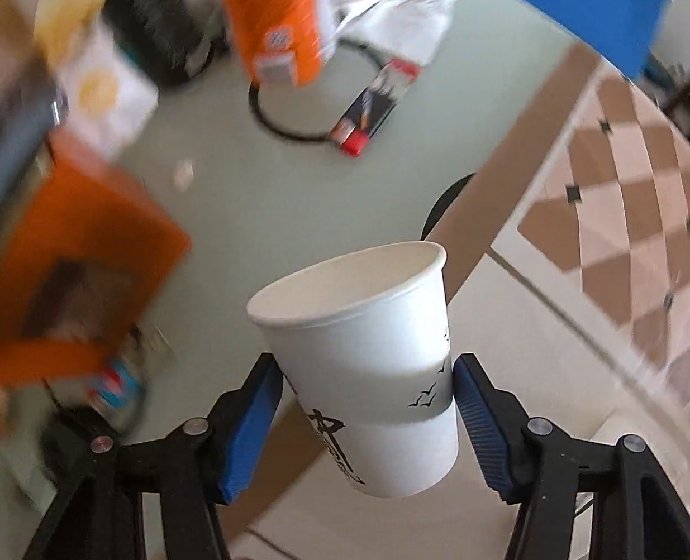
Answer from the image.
The camera sees the point at column 271, row 160 at a depth of 20.4 centimetres.
Of the point at column 108, row 56 and the point at column 100, row 345, the one nearer the lens is the point at column 108, row 56.
The point at column 178, row 266 is more remote from the camera than the point at column 608, row 450 by 13.8 centimetres.
The point at column 479, row 259 appears at a camera distance of 18.9 centimetres.
From the lens, the point at column 238, row 288 is about 19.4 centimetres away.
